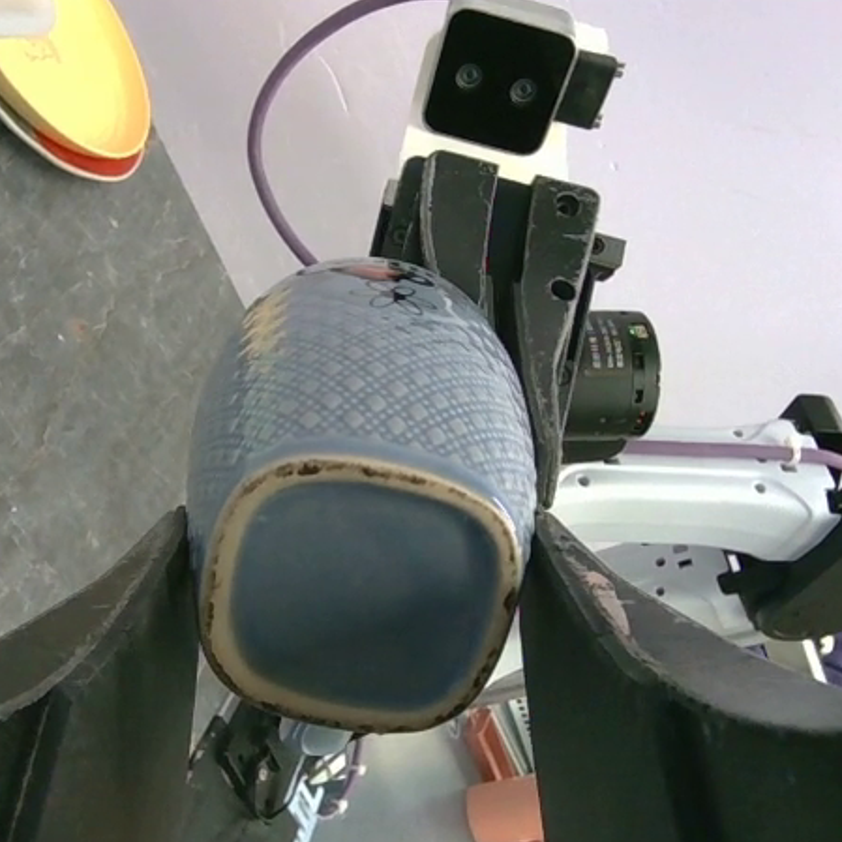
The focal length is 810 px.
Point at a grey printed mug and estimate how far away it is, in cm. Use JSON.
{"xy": [359, 488], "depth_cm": 10.4}
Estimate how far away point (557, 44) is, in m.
0.249
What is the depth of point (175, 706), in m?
0.110
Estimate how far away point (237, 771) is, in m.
0.532
